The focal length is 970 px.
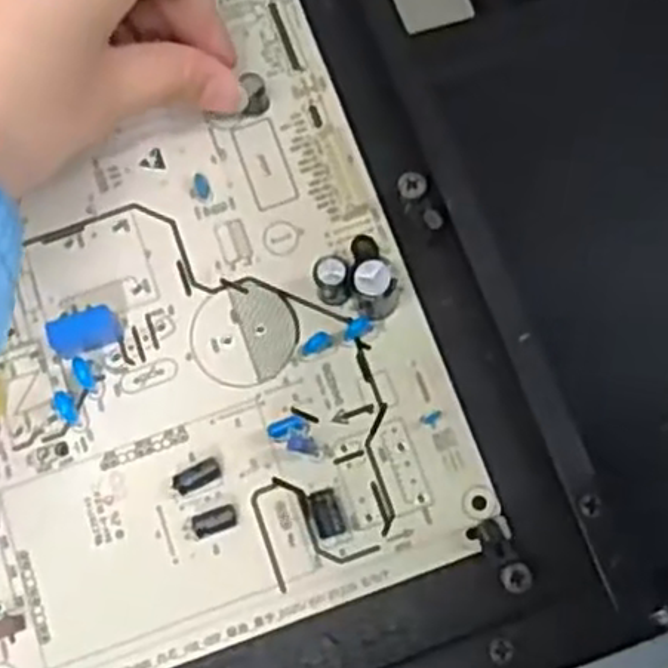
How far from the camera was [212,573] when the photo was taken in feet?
0.85

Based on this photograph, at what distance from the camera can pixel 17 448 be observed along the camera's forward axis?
0.884 feet

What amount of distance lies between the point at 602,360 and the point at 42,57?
0.759ft

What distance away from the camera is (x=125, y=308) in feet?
0.91

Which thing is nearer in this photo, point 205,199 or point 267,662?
point 267,662

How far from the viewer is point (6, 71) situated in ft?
0.65

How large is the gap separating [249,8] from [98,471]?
0.482ft

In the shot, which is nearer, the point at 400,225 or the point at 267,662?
the point at 267,662

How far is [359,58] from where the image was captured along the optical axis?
0.29 meters

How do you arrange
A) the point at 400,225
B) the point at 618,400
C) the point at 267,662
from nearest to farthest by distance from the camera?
the point at 267,662
the point at 400,225
the point at 618,400

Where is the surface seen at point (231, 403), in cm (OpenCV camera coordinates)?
(-2.8, 1.9, 27.1)

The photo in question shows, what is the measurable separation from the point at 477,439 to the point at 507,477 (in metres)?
0.01

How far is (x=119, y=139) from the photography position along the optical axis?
29.1 cm

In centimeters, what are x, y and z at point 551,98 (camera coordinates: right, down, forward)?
(8.9, -9.6, 39.4)

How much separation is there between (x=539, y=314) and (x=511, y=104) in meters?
0.09

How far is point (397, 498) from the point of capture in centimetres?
26.1

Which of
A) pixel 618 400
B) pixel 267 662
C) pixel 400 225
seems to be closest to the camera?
pixel 267 662

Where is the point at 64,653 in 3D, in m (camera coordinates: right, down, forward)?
(-0.071, 0.084, 0.255)

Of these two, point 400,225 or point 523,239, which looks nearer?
point 400,225

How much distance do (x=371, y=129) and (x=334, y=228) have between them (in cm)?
3.2

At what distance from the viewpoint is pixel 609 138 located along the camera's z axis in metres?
0.39

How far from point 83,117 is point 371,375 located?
4.02 inches

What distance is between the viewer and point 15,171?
0.21 metres
